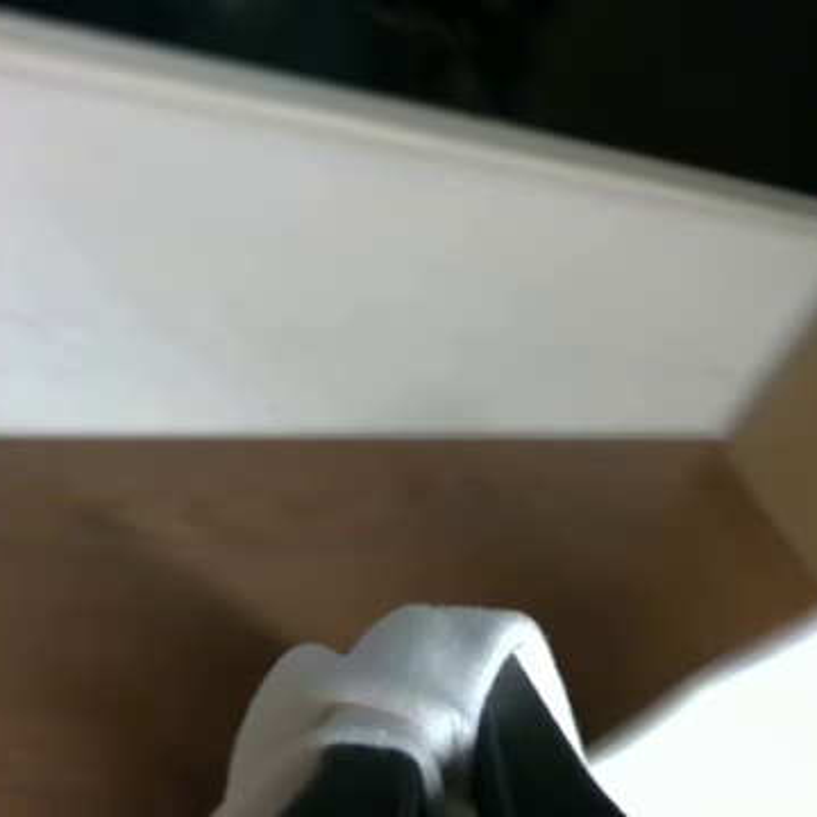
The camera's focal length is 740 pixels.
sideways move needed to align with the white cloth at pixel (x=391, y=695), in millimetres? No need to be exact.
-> 5 mm to the left
